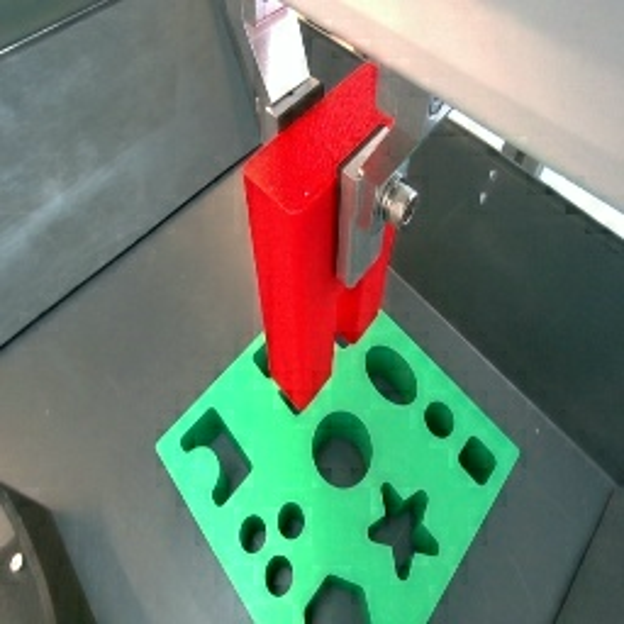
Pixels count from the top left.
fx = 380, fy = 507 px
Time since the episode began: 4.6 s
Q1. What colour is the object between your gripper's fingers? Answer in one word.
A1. Red

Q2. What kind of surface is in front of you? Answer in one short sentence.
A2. It is a flat, dark grey surface with dark panels around it.

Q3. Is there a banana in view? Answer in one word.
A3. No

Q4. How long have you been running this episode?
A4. 4.6 seconds

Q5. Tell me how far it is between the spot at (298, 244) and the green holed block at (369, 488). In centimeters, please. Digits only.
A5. 24.5

